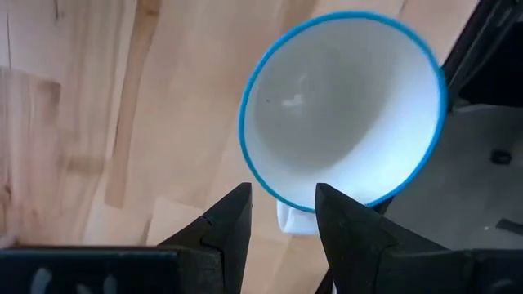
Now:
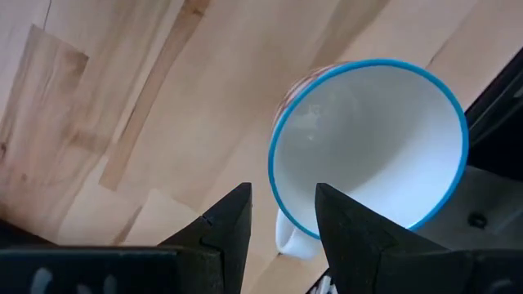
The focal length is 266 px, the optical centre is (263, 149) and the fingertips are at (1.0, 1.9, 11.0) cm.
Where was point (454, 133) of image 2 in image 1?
[429, 84]
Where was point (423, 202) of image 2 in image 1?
[407, 164]
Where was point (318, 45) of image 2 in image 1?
[282, 15]
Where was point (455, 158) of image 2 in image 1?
[432, 112]
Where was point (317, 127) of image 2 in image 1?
[299, 103]
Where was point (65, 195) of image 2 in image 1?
[77, 222]
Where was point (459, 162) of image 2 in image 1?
[437, 115]
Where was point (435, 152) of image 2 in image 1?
[414, 109]
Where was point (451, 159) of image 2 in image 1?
[428, 114]
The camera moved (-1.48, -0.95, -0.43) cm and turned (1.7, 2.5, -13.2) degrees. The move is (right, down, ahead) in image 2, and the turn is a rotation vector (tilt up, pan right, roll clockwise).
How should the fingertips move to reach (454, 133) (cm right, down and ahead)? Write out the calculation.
In image 1: (429, 84)
Lens distortion: small
Corrected for the turn = (429, 84) rotated by (-1.7, -2.5, 13.2) degrees = (422, 131)
Disparity in x = 422 - 454 = -32 px
Pixels from centre = 422 - 263 = 159 px
Depth = (focal length · move right - pixels from centre · move ahead) / disparity = (266 · (-1.48) - 159 · (-0.43)) / (-32) = (-393.68 - (-68.37)) / (-32) = -325.31 / (-32) = 10.2 cm
Right of the camera ≈ 7.5 cm
Down from the camera ≈ -0.6 cm
From the fingertips = (right, down, depth) - fingertips = (7.5, -0.6, 10.2) - (1.0, 1.9, 11.0) = (6.5, -2.5, -0.8) cm
Between the fingers? no
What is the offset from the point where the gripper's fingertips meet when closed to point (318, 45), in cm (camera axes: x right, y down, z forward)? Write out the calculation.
In image 1: (282, 15)
Lens distortion: small
Corrected for the turn = (282, 15) rotated by (-1.7, -2.5, 13.2) degrees = (299, 32)
Disparity in x = 299 - 318 = -19 px
Pixels from centre = 299 - 263 = 36 px
Depth = (focal length · move right - pixels from centre · move ahead) / disparity = (266 · (-1.48) - 36 · (-0.43)) / (-19) = (-393.68 - (-15.48)) / (-19) = -378.2 / (-19) = 19.9 cm
Right of the camera = (x - centre x) · depth / focal length = (318 - 263) · 19.9 / 266 = 4.1 cm
Down from the camera = (y - centre y) · depth / focal length = (45 - 149) · 19.9 / 266 = -7.8 cm
From the fingertips = (right, down, depth) - fingertips = (4.1, -7.8, 19.9) - (1.0, 1.9, 11.0) = (3.1, -9.7, 8.9) cm
Between the fingers? no
